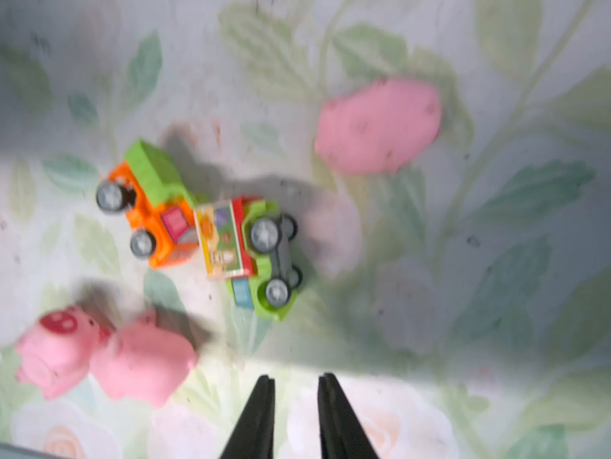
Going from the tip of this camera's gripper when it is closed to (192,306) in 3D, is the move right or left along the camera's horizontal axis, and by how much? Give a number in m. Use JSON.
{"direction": "left", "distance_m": 0.056}

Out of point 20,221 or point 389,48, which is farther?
point 20,221

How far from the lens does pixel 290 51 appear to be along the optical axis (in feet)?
0.400

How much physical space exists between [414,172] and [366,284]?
2.10 inches

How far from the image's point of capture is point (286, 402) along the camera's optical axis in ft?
0.442

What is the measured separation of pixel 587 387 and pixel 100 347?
0.225 metres

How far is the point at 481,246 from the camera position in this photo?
12.2cm

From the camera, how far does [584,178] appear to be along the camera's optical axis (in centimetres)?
11.7

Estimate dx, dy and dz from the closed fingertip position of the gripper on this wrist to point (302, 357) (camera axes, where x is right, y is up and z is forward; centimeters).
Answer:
(0.4, -0.9, 3.9)

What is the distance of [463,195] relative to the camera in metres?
0.121

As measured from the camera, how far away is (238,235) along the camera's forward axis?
0.099m

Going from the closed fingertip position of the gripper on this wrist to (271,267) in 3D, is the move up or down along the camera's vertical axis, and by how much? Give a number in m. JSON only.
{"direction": "up", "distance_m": 0.039}

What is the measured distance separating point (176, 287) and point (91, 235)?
0.056 meters

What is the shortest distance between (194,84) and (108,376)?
0.135 m

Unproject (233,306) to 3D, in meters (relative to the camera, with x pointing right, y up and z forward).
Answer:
(-0.038, -0.038, 0.133)

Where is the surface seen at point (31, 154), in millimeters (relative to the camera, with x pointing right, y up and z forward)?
(-154, 39, 135)

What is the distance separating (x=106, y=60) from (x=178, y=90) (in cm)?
4.3

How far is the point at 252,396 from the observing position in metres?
0.079

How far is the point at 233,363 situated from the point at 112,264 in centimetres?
8.5

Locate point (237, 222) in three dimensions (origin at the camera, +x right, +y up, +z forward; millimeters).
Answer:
(-27, 2, 99)

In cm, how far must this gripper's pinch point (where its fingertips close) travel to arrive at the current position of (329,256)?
5.6

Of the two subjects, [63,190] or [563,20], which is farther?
[63,190]

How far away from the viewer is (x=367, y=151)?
0.099m

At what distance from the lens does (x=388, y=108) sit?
94 millimetres
